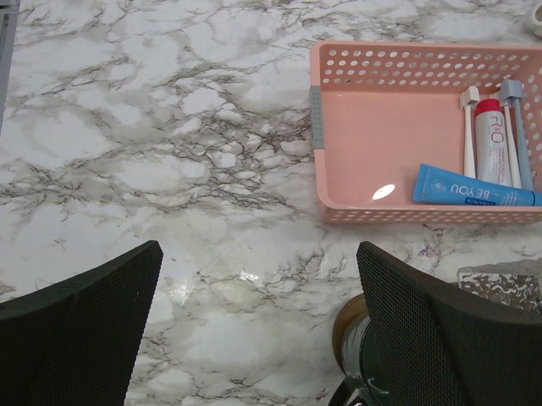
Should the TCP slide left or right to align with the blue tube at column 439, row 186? right
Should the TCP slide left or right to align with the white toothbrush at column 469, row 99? right
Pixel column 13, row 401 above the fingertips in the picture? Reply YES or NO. NO
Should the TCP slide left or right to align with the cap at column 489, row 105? right
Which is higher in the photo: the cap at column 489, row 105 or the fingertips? the cap at column 489, row 105
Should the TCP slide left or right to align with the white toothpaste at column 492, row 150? right
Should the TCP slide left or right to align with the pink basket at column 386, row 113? right
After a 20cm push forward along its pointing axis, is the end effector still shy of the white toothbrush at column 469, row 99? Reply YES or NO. YES
